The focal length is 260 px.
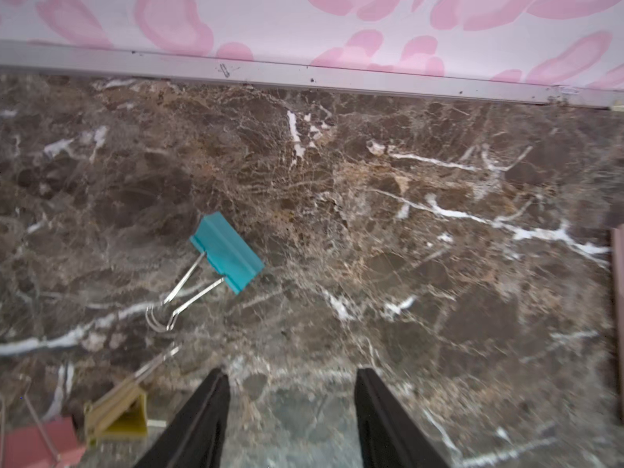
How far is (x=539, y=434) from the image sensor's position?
219mm

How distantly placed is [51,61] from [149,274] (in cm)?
17.9

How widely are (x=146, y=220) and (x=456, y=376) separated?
0.26 m

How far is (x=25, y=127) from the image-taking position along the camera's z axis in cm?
17.6

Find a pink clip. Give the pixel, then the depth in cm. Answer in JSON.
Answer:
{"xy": [16, 448], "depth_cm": 12.2}

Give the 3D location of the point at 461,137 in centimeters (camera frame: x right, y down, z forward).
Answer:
(13.7, -8.4, 25.4)

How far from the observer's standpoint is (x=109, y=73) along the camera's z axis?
0.650 ft

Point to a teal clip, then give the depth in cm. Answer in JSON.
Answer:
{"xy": [227, 253], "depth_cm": 17.5}

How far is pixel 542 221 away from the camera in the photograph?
0.26m

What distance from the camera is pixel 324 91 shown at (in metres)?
0.23

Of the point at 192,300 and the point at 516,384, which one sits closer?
the point at 192,300

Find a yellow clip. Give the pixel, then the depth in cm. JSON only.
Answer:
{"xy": [121, 413], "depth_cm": 12.3}

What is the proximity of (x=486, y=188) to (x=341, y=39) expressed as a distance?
0.18 meters

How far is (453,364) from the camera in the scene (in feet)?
0.70

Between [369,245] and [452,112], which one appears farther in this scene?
[452,112]

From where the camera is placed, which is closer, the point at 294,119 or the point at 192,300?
the point at 192,300

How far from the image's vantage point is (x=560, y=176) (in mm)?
270

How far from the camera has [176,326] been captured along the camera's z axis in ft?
0.58

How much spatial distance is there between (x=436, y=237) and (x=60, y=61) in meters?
0.33

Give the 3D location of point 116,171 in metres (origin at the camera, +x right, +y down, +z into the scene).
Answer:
(-0.145, -0.044, 0.184)
